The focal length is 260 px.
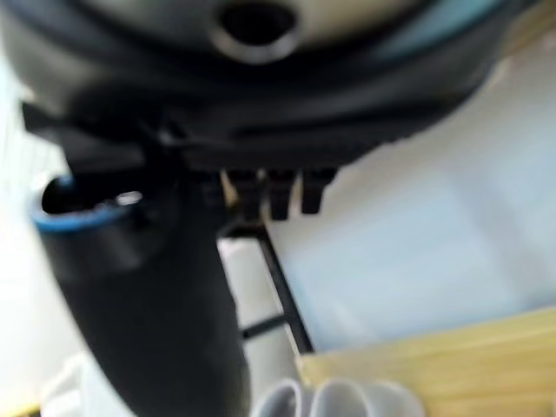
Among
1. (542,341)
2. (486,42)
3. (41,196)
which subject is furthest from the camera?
(542,341)

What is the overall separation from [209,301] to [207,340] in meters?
0.01

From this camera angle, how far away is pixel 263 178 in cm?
10.3

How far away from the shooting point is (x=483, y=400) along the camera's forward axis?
0.30 m

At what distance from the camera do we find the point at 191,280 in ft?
0.27

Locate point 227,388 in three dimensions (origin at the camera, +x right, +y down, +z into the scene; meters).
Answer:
(-0.020, 0.070, 0.107)

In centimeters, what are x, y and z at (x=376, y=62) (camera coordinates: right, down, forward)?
(1.7, -2.6, 4.4)

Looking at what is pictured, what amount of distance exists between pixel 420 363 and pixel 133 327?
402 mm

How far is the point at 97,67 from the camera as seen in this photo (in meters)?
0.04

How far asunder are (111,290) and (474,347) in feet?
1.30

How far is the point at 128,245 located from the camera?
0.07 meters

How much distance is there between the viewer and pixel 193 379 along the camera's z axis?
0.10 meters

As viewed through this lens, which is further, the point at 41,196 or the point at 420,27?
the point at 41,196

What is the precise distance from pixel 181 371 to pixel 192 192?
63 millimetres

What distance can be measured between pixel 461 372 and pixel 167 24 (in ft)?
1.42

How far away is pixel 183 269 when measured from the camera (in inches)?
3.07

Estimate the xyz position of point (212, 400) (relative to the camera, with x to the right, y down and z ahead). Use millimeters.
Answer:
(-26, 72, 104)

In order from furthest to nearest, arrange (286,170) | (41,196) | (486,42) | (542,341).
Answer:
(542,341)
(286,170)
(41,196)
(486,42)

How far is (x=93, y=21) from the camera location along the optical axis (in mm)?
41

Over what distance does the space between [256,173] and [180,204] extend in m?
0.03

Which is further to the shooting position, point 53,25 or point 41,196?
point 41,196

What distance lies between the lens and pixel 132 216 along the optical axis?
2.57 inches

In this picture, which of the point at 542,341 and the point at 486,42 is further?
the point at 542,341
